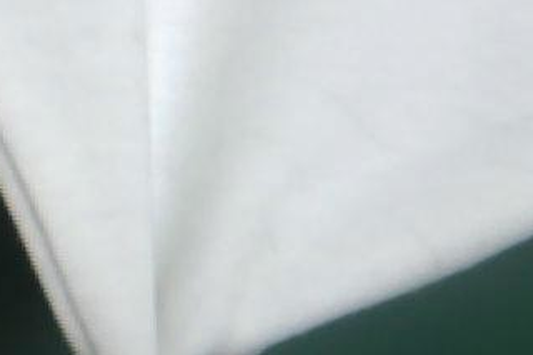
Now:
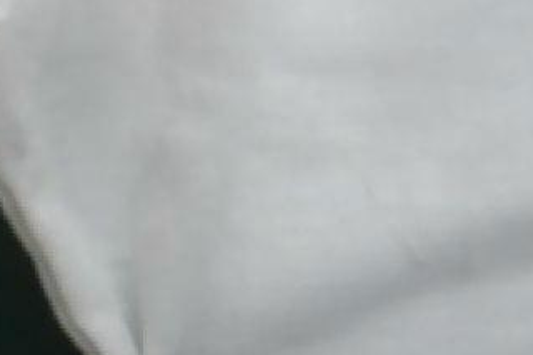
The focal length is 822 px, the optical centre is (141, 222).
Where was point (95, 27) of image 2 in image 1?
out of view
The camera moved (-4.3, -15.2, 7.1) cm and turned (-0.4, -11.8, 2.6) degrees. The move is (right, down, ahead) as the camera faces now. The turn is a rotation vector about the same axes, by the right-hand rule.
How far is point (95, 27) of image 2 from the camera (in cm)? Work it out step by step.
In image 1: out of view, so can't triangulate
Depth ≈ 11.7 cm
